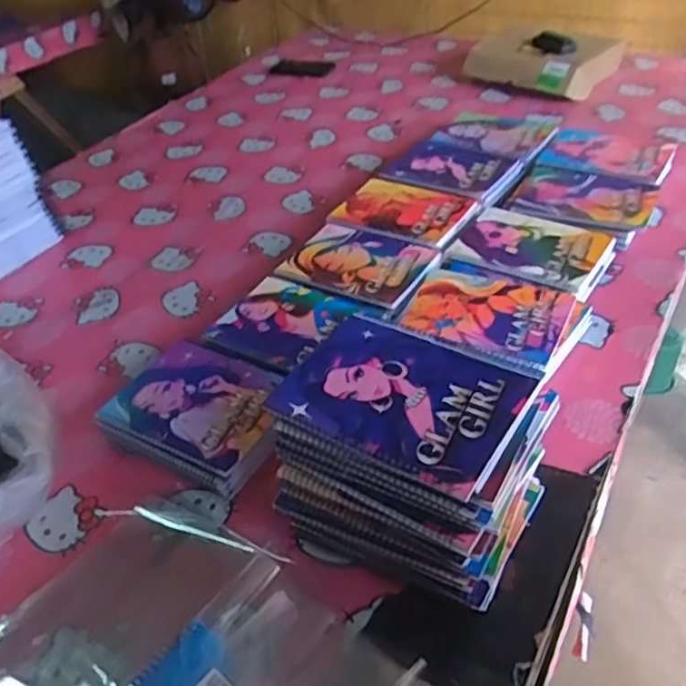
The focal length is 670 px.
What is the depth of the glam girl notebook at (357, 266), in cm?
97.7
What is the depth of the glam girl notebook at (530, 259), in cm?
96.9
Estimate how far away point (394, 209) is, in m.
1.073
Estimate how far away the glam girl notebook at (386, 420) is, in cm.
58.8
